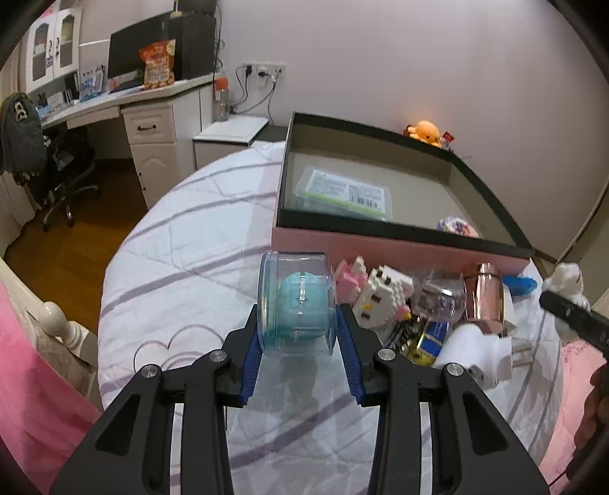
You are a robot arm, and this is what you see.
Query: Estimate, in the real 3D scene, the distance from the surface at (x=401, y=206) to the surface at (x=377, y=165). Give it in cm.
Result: 10.5
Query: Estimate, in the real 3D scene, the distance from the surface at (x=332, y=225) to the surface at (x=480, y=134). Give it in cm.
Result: 166.3
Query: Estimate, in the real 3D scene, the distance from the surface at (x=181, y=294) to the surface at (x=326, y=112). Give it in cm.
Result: 135.2
